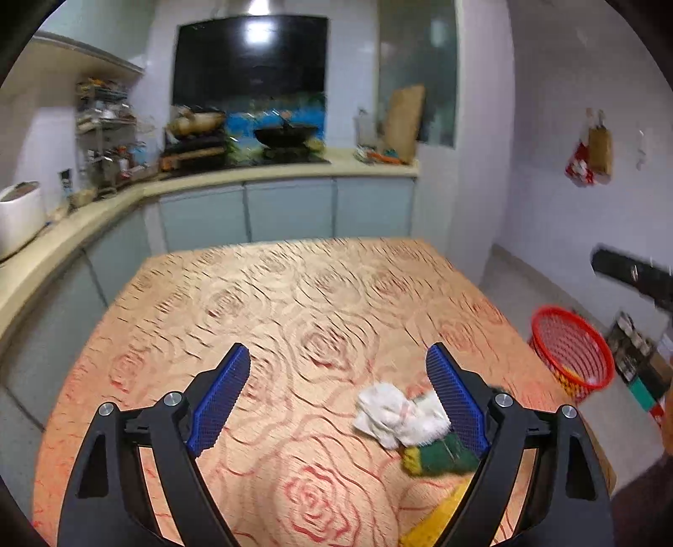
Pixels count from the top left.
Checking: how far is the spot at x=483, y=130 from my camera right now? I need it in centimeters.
75.1cm

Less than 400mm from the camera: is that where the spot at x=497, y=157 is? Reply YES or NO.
NO

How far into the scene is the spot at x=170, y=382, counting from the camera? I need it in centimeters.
22.9cm

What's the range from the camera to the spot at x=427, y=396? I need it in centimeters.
19.6cm

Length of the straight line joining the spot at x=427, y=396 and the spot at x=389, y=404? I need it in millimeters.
35mm

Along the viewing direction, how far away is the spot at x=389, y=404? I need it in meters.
0.193m

